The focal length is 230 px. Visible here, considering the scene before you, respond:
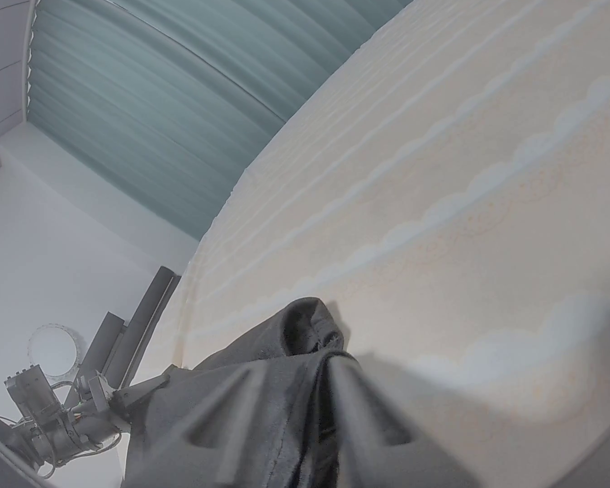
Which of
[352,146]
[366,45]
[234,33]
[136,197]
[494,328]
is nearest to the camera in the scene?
[494,328]

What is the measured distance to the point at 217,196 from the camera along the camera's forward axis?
1.96 m

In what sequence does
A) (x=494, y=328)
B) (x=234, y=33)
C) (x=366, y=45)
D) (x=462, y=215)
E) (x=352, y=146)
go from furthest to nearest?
(x=234, y=33)
(x=366, y=45)
(x=352, y=146)
(x=462, y=215)
(x=494, y=328)

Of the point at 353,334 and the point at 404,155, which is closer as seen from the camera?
the point at 353,334

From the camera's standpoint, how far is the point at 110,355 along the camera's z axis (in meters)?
1.42

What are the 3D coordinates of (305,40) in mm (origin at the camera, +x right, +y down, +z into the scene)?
(13, -1140, 1057)

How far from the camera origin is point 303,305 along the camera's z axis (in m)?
0.13

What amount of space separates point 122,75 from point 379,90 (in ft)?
6.41

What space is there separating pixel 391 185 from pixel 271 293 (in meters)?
0.14

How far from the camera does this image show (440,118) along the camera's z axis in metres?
0.15

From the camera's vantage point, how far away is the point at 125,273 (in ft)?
6.18

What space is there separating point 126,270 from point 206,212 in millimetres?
985

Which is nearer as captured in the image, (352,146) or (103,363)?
(352,146)

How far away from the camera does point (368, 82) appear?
14.47 inches

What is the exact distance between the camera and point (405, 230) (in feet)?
0.42

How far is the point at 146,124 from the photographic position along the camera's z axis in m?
1.48

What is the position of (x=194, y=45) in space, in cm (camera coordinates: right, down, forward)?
(-66.5, -122.7, 107.3)

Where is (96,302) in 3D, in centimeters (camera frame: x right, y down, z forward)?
(-186.0, 53.2, 160.8)

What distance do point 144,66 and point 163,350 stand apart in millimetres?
1802

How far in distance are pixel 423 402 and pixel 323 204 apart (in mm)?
189

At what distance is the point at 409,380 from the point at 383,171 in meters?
0.15

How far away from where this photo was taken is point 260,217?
39.4 cm

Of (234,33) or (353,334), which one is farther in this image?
(234,33)
